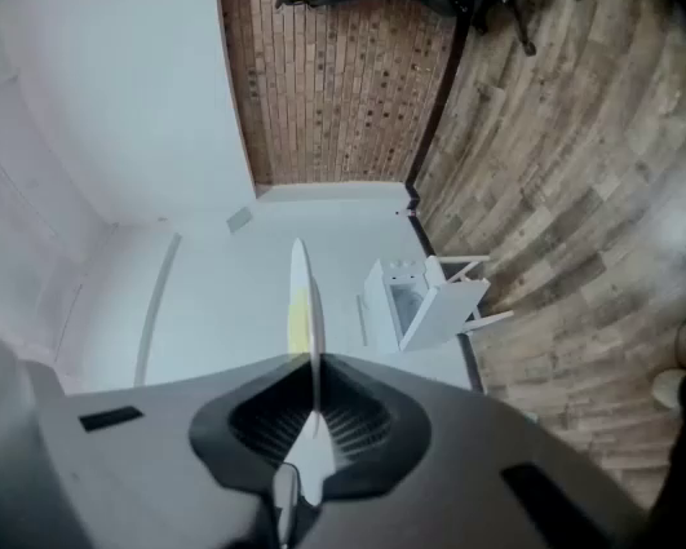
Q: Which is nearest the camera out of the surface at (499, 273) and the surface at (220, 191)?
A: the surface at (499, 273)
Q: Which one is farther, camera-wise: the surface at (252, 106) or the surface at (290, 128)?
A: the surface at (290, 128)
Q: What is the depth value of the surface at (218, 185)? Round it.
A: 113 centimetres
